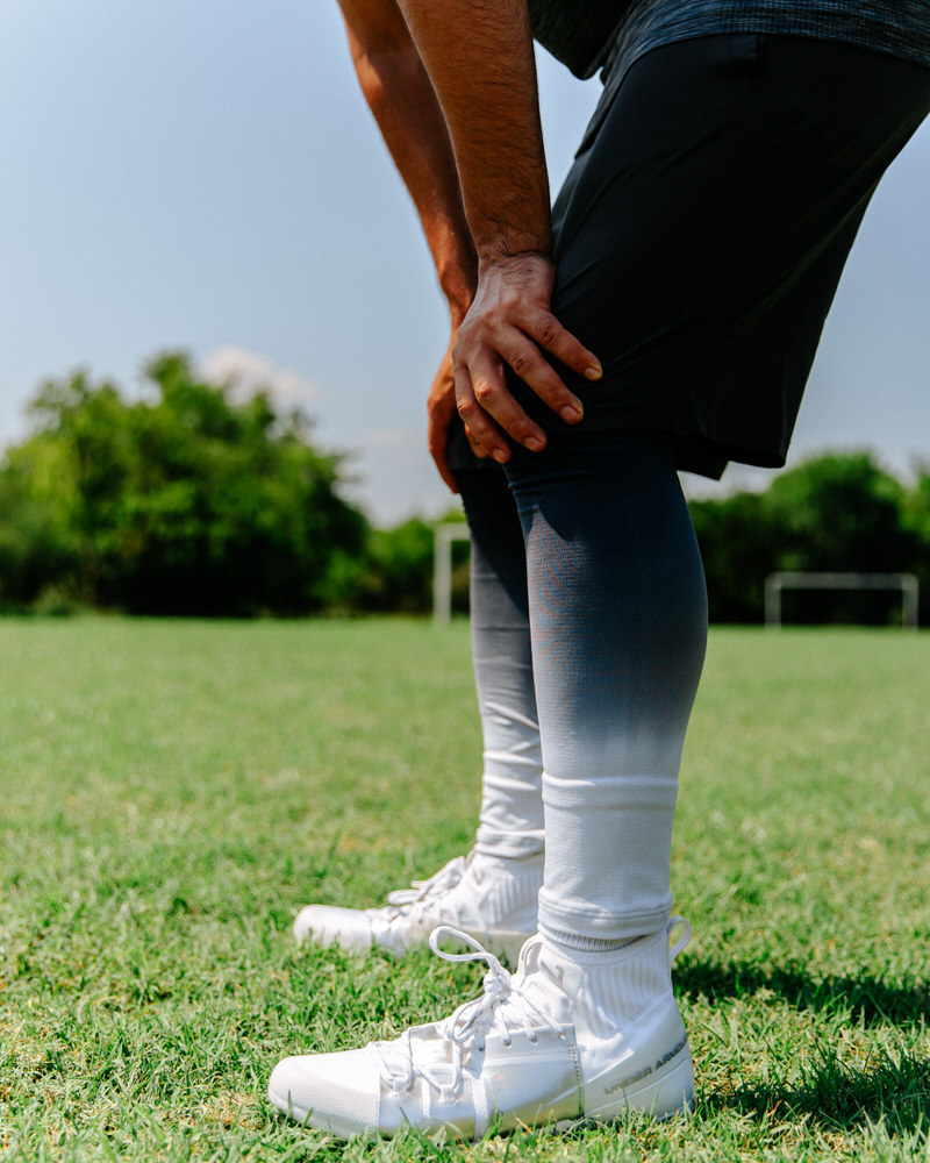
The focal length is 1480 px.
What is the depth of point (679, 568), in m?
1.04
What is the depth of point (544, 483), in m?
1.05
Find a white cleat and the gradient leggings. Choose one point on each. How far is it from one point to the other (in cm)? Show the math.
White cleat: pixel (513, 1050), depth: about 102.3 cm
Gradient leggings: pixel (585, 673), depth: about 102.9 cm
Gap in the image plane: about 26.5 cm
Depth gap = 102.9 - 102.3 = 0.6 cm
Total distance = sqrt(gap in the image plane^2 + depth gap^2) = sqrt(26.5^2 + 0.6^2) = 26.5 cm
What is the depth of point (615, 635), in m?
1.02
